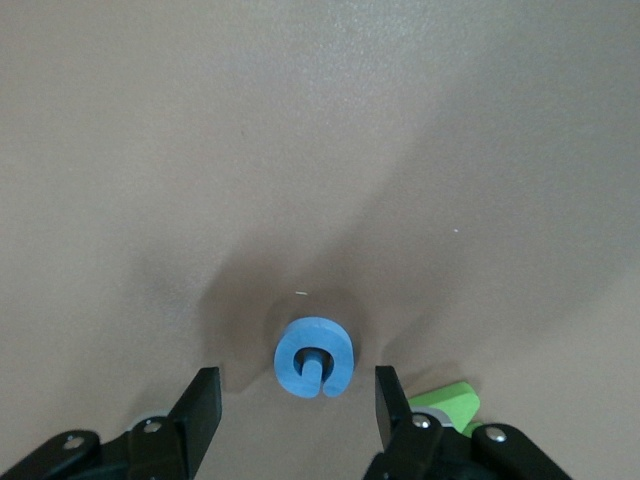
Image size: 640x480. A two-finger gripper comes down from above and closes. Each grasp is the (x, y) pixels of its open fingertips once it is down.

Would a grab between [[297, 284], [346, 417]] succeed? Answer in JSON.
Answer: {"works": true}

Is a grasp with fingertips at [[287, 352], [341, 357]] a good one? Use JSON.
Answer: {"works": false, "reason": "too_narrow"}

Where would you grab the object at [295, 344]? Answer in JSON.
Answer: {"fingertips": [[249, 347], [380, 363]]}

